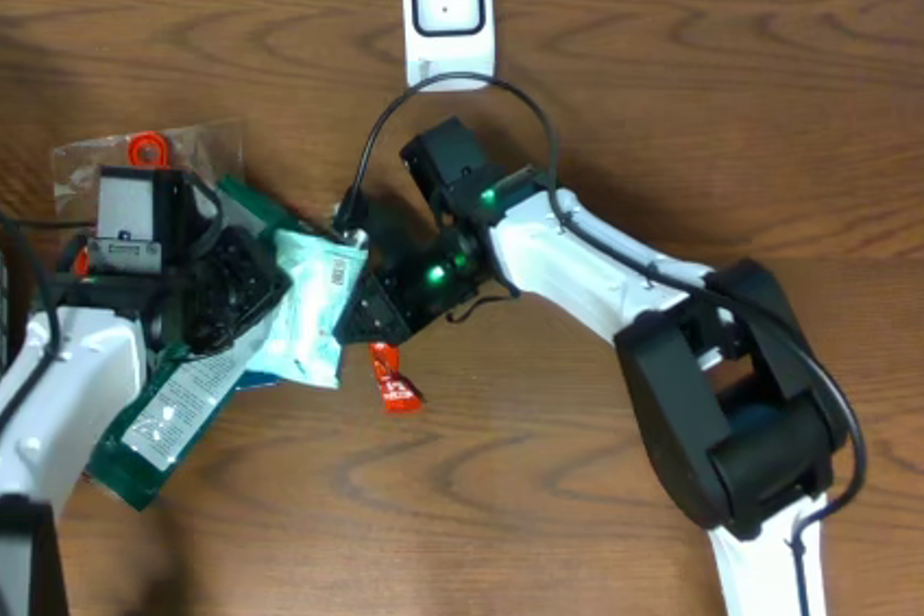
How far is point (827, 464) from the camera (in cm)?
55.2
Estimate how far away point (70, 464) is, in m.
0.529
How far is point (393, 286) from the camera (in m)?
0.822
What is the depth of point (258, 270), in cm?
77.1
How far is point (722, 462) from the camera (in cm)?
52.9
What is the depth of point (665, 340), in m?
0.521
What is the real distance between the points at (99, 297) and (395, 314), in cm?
26.3
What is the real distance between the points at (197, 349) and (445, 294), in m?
0.208
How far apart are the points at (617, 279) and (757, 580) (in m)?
0.196
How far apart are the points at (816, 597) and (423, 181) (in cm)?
41.3
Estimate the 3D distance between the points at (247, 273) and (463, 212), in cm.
18.1
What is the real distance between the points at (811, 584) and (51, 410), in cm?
45.8
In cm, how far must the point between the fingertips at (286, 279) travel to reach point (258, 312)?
8.5
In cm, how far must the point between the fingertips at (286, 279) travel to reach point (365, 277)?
9.8
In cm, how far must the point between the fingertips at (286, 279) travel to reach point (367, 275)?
10.0
